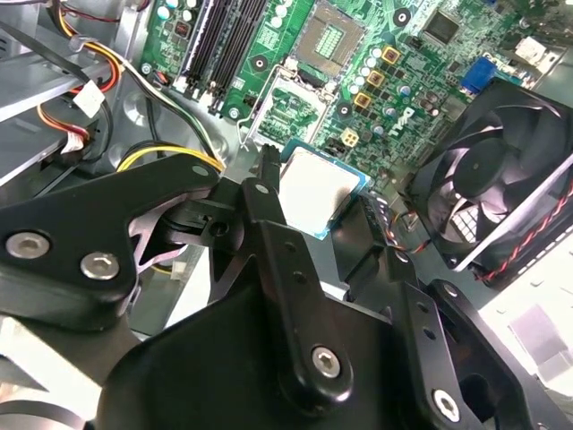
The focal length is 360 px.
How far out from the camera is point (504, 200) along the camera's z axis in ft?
0.608

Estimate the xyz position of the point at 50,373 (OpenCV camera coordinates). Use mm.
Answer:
(-40, 27, 60)

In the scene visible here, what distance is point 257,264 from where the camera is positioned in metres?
0.087

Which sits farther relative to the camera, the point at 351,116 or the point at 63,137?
the point at 351,116

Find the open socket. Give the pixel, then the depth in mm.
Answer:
[291,107], 281 mm

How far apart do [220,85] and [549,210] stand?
0.222 metres

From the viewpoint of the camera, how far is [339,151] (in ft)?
0.974

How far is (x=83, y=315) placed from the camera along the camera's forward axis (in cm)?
6.1

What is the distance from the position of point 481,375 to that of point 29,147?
259 millimetres

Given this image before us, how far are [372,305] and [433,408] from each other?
4.5cm

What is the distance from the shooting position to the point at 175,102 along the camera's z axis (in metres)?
0.279

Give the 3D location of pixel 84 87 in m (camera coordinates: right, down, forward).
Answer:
(-0.117, -0.073, 0.205)

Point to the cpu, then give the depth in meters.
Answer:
(319, 186), 0.147 meters

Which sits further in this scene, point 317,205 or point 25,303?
point 317,205

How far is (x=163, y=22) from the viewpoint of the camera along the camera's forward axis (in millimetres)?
249

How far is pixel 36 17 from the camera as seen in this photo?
0.208 metres

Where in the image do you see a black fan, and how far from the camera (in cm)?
(501, 198), 18.7 cm

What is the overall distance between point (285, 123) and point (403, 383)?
0.797 ft

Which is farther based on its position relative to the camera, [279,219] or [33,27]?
[33,27]

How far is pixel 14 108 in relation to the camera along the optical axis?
16.1 centimetres
